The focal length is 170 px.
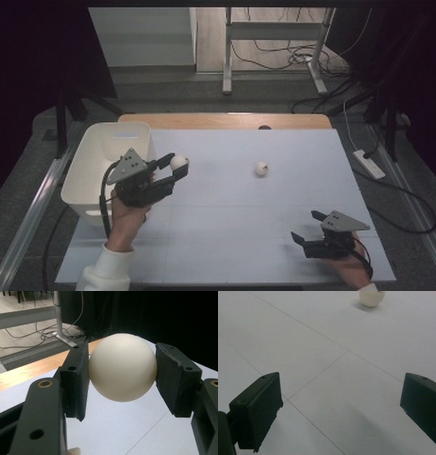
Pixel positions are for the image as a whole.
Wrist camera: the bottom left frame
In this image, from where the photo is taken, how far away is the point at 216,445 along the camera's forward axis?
61mm

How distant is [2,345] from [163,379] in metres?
2.250

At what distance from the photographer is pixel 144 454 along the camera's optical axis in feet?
0.976

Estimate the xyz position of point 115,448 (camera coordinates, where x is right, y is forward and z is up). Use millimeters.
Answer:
(12, 302, -134)

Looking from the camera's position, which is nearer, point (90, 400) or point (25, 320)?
point (90, 400)

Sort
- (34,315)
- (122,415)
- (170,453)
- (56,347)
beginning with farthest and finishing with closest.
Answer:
(56,347)
(34,315)
(122,415)
(170,453)

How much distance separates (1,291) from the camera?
3.660 m

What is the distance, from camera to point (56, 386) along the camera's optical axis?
76 millimetres

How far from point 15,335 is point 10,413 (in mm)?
2448

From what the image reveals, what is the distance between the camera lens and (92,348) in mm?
642

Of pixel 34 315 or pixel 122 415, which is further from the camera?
pixel 34 315

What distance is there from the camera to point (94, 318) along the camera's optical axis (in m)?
1.930

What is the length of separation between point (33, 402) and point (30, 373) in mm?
475

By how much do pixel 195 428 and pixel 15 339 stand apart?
7.738 ft

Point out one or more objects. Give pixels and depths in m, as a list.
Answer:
- ball (122, 367): 0.103 m

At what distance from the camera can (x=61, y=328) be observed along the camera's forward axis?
208.0cm

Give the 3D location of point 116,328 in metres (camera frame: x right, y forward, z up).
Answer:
(0.075, 1.688, 0.449)

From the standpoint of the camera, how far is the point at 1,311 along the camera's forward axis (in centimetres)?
285.2
